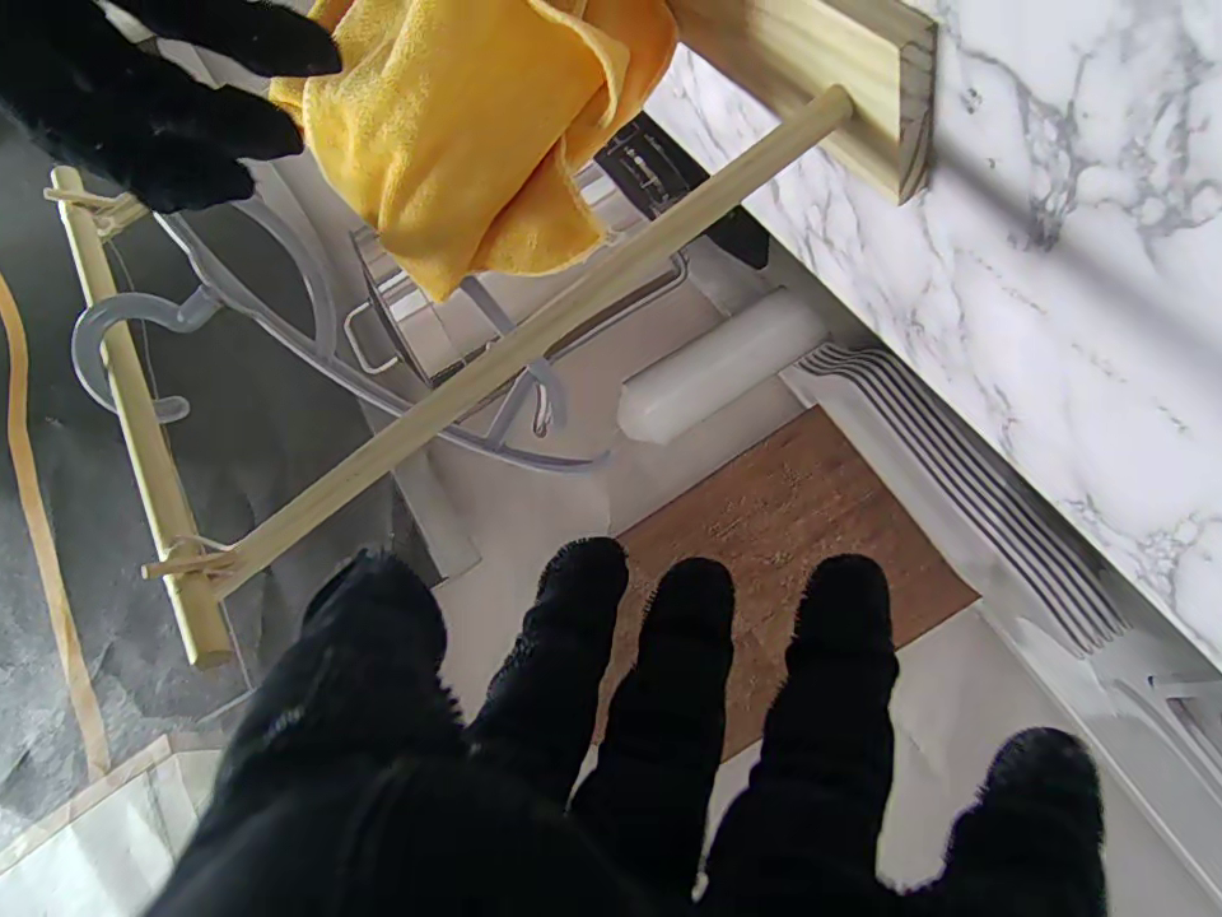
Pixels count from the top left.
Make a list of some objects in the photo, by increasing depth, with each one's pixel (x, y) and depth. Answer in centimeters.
- wooden drying rack: [854, 79], 26.8 cm
- brown wooden board: [782, 54], 30.2 cm
- yellow cloth: [460, 131], 30.7 cm
- brown wooden board: [801, 497], 46.0 cm
- white cylindrical roll: [704, 376], 50.5 cm
- black plastic object: [651, 170], 60.8 cm

